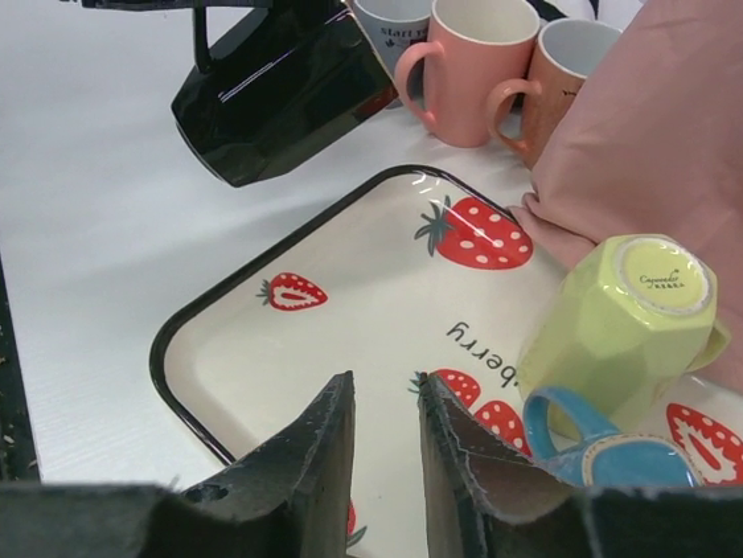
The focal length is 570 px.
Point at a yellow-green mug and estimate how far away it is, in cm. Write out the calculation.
Pixel: (631, 331)
Opposite edges: (564, 280), (669, 385)
Size in the image = √((669 - 564)² + (385 - 280)²) = 148 px
Real size ≈ 7.3 cm
Distance = focal length · real size / size in the image = 570 · 7.3 / 148 = 28.1 cm
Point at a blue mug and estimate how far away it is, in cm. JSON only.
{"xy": [619, 459], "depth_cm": 22.6}
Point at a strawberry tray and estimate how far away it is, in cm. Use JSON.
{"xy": [405, 290], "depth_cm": 39.3}
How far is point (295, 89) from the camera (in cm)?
29.0
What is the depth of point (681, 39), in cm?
27.2
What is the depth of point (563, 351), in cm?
30.0
